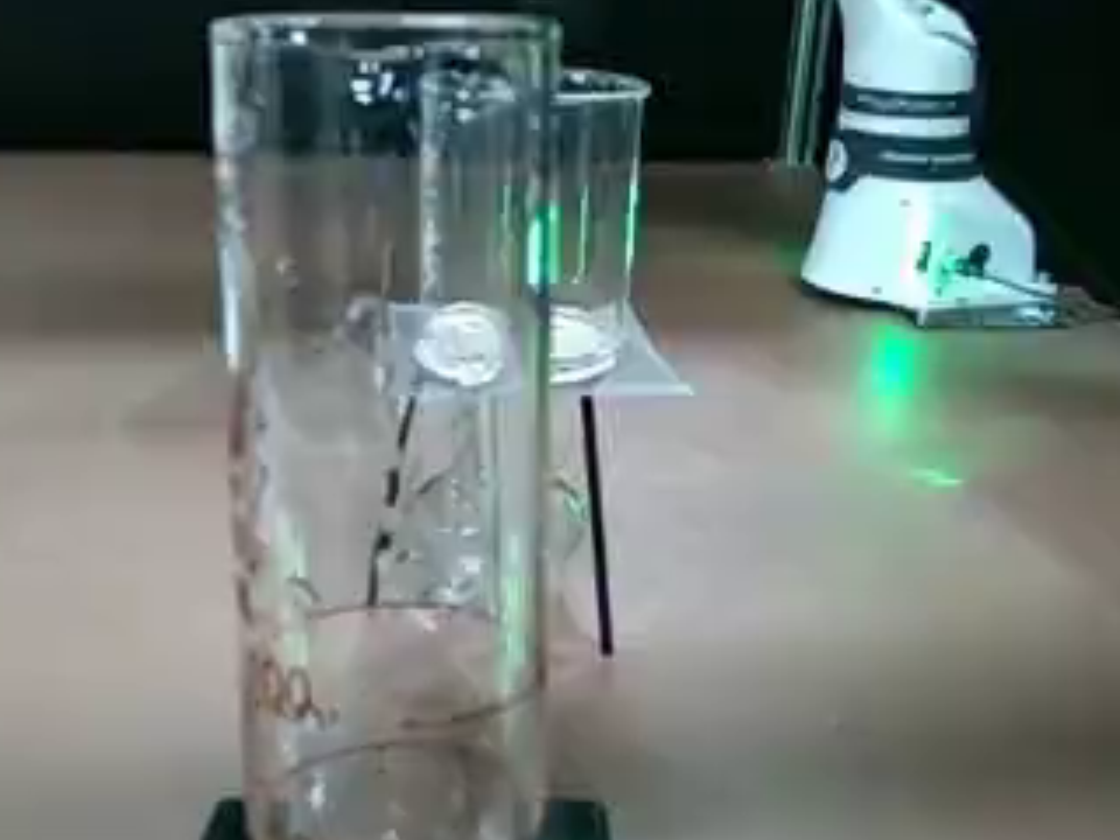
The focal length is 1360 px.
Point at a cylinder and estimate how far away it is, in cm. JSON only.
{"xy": [383, 173], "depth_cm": 11.2}
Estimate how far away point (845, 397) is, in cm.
95.2
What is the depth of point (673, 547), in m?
0.719
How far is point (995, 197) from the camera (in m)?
1.178
